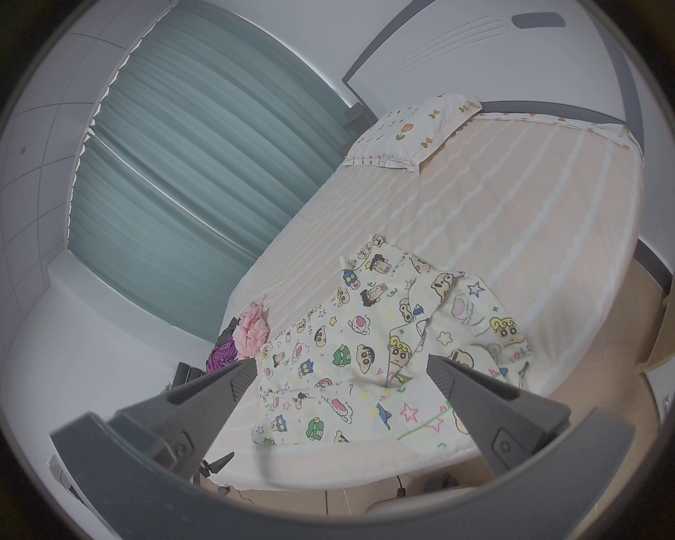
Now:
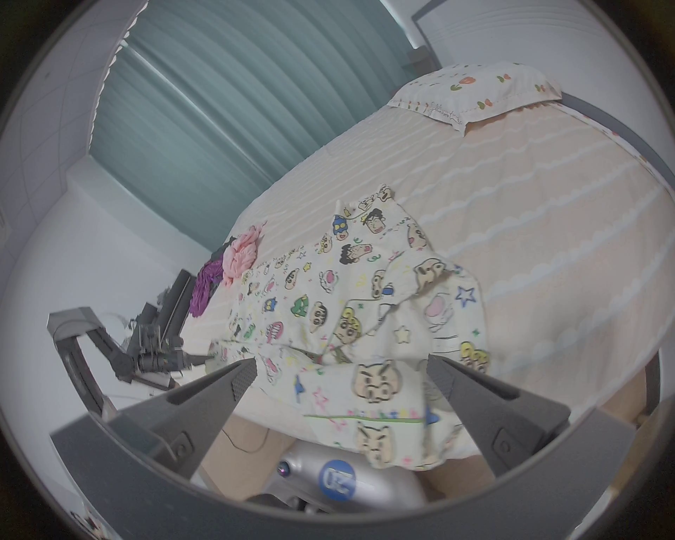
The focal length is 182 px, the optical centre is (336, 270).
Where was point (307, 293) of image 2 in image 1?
[343, 343]
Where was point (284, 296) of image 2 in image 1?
[320, 354]
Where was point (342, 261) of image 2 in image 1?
[365, 304]
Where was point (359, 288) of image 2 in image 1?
[391, 320]
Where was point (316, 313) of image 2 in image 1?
[363, 355]
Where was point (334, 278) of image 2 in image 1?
[365, 321]
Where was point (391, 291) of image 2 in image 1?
[421, 310]
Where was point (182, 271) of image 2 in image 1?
[181, 364]
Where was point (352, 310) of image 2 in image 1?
[396, 337]
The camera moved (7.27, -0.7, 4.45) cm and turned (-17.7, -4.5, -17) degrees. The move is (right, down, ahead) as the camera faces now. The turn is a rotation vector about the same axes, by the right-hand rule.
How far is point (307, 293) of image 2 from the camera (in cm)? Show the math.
Same point in image 1: (343, 343)
Lens distortion: small
Corrected for the turn = (343, 343) rotated by (17.7, 4.5, 17) degrees = (344, 285)
Shift in x = 344 - 307 = 37 px
Pixels from centre = 344 - 336 = 8 px
Depth = (focal length * move right - pixels from centre * move ahead) / shift = (182 * 7.27 - 8 * 4.45) / 37 = (1323.14 - 35.6) / 37 = 1287.54 / 37 = 34.8 cm
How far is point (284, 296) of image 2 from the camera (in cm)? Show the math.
Same point in image 1: (320, 354)
Lens distortion: small
Corrected for the turn = (320, 354) rotated by (17.7, 4.5, 17) degrees = (321, 288)
Shift in x = 321 - 284 = 37 px
Pixels from centre = 321 - 336 = -15 px
Depth = (focal length * move right - pixels from centre * move ahead) / shift = (182 * 7.27 - (-15) * 4.45) / 37 = (1323.14 - (-66.75)) / 37 = 1389.89 / 37 = 37.6 cm
